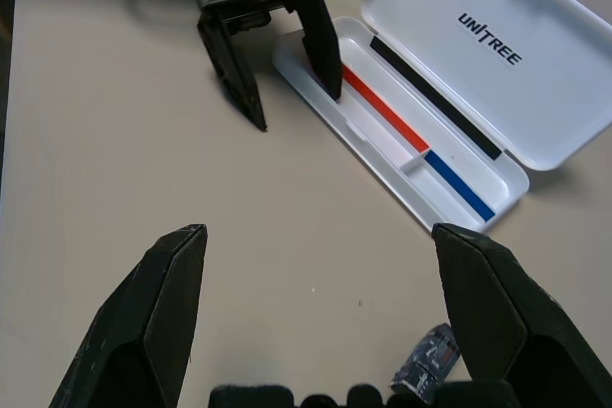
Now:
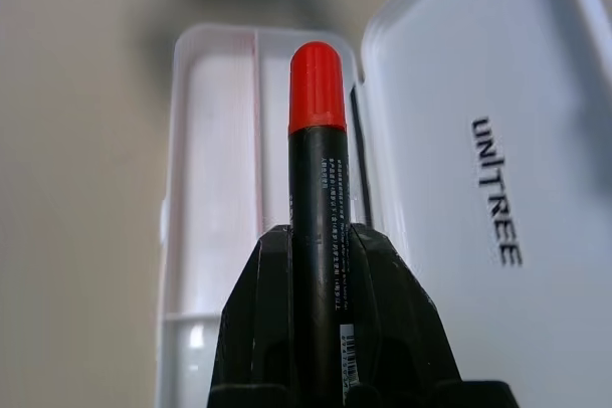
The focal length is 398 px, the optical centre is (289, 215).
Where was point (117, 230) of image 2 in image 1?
[125, 147]
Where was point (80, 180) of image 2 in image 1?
[92, 119]
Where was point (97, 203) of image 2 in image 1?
[108, 132]
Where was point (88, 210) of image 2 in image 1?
[102, 136]
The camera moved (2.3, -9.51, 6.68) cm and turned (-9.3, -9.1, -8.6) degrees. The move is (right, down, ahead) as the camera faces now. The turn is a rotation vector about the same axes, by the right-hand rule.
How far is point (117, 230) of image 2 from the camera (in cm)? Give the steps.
In image 1: (125, 147)
Lens distortion: small
Without the rotation = (125, 147) rotated by (9.3, 9.1, 8.6) degrees = (206, 64)
Disparity in y = 64 - 230 = -166 px
Pixels from centre = 64 - 215 = -151 px
Depth = (focal length · move down - pixels from centre · move ahead) / disparity = (398 · (-9.51) - (-151) · 6.68) / (-166) = (-3784.98 - (-1008.68)) / (-166) = -2776.3 / (-166) = 16.7 cm
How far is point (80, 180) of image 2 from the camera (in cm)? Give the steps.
In image 1: (92, 119)
Lens distortion: small
Without the rotation = (92, 119) rotated by (9.3, 9.1, 8.6) degrees = (177, 31)
Disparity in y = 31 - 180 = -149 px
Pixels from centre = 31 - 215 = -184 px
Depth = (focal length · move down - pixels from centre · move ahead) / disparity = (398 · (-9.51) - (-184) · 6.68) / (-149) = (-3784.98 - (-1229.12)) / (-149) = -2555.86 / (-149) = 17.2 cm
